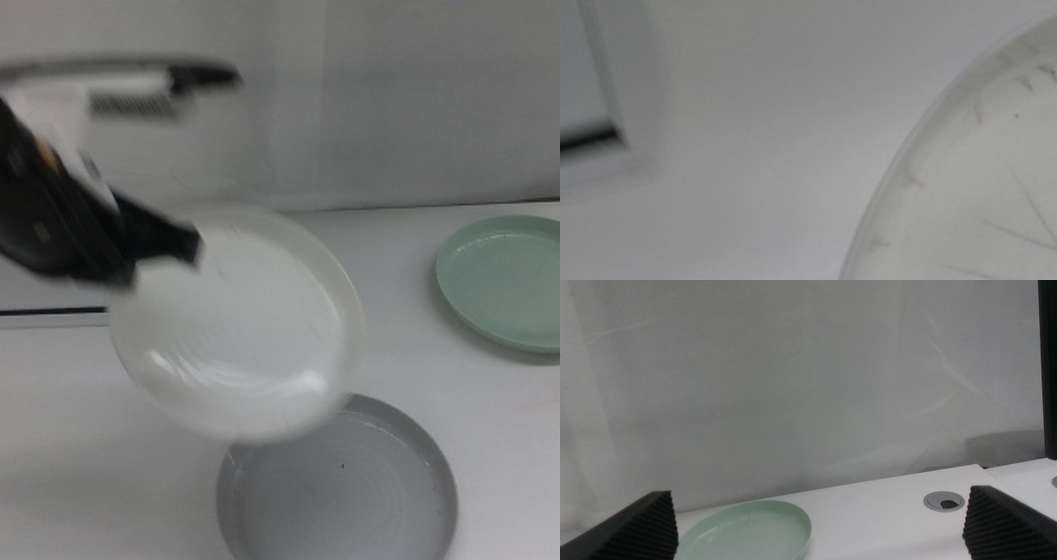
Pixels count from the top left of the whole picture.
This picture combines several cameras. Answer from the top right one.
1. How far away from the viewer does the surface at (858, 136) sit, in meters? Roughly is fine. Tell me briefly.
In this image, the depth of the surface at (858, 136) is roughly 0.32 m.
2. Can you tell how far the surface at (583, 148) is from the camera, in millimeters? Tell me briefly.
The surface at (583, 148) sits 313 mm from the camera.
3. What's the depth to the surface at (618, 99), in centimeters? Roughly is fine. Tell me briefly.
Looking through the camera, the surface at (618, 99) is about 32 cm away.
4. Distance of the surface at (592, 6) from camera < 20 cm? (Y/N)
N
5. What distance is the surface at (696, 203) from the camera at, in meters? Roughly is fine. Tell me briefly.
The z-distance from the camera to the surface at (696, 203) is 0.31 m.
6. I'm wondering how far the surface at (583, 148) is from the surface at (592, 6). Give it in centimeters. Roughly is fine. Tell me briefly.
Measured in 3D, the distance from the surface at (592, 6) to the surface at (583, 148) is 7 cm.
